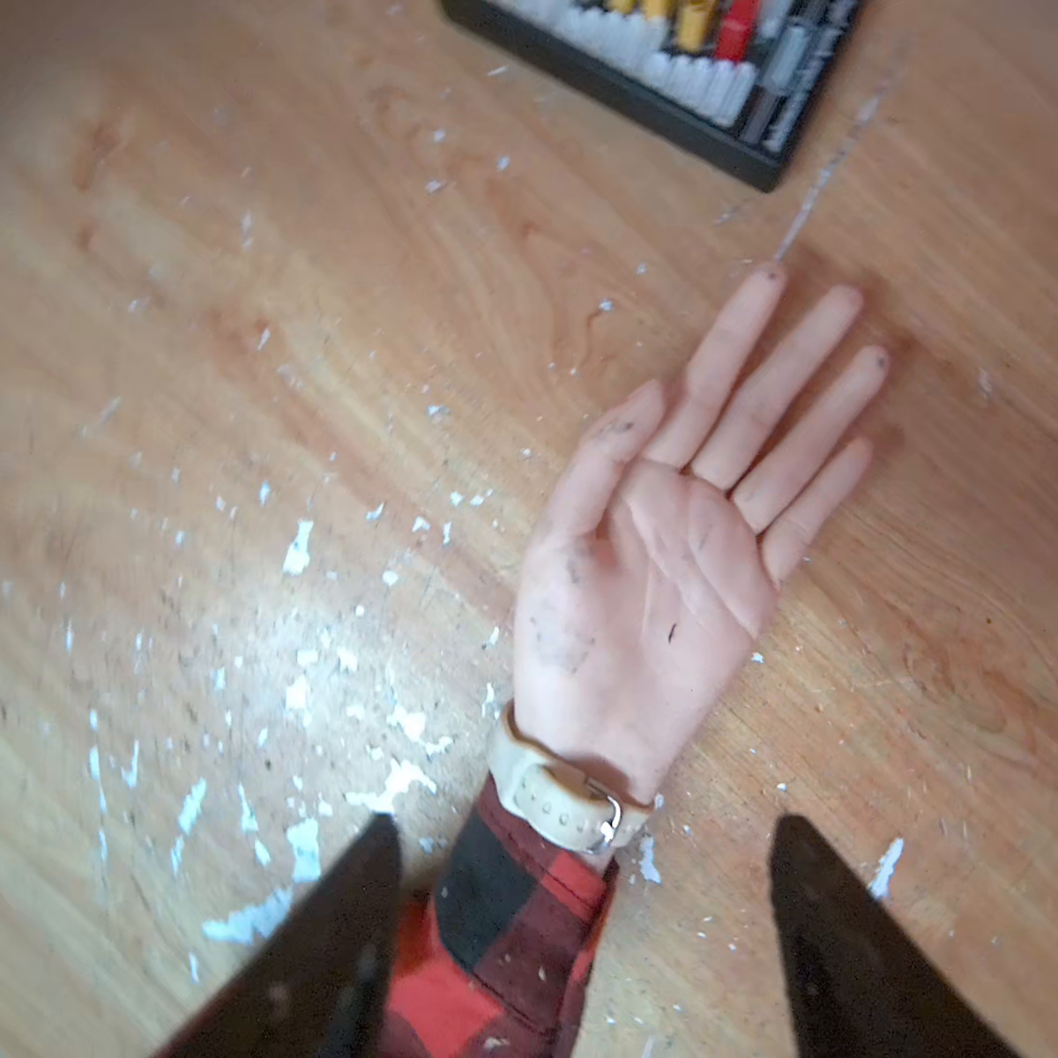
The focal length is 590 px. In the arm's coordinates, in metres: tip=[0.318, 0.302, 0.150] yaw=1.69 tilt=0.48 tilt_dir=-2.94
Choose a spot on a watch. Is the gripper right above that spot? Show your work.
Watch: pixel (581, 817)
Going straight down, the gripper lands at: (604, 693)
Offset right in the picture ≈ -0.007 m
Offset up in the picture ≈ -0.032 m
Picture right, in the arm's axes = (cos(yaw), sin(yaw)) = (cos(1.69), sin(1.69)) = (-0.119, 0.993)
Picture up, in the arm's axes = (-sin(yaw), cos(yaw)) = (-0.993, -0.119)
Move = offset right * picture right + offset up * picture up = -0.007 * (-0.119, 0.993) + (-0.032) * (-0.993, -0.119) = (0.033, -0.003) m
Goal = tip + move = (0.318, 0.302) + (0.033, -0.003) = (0.351, 0.299) m
Length of the move = sqrt(0.033^2 + (-0.003)^2) = 0.033 m
Lined up (within 0.02 m)? 0.033 >= 0.02, so no
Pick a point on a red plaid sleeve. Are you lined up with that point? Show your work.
Red plaid sleeve: pixel (498, 942)
Going straight down, the gripper lands at: (604, 693)
Offset right in the picture ≈ -0.031 m
Offset up in the picture ≈ -0.068 m
Picture right, in the arm's axes = (cos(yaw), sin(yaw)) = (cos(1.69), sin(1.69)) = (-0.119, 0.993)
Picture up, in the arm's axes = (-sin(yaw), cos(yaw)) = (-0.993, -0.119)
Move = offset right * picture right + offset up * picture up = -0.031 * (-0.119, 0.993) + (-0.068) * (-0.993, -0.119) = (0.071, -0.023) m
Goal = tip + move = (0.318, 0.302) + (0.071, -0.023) = (0.389, 0.279) m
Length of the move = sqrt(0.071^2 + (-0.023)^2) = 0.075 m
Lined up (within 0.02 m)? 0.075 >= 0.02, so no
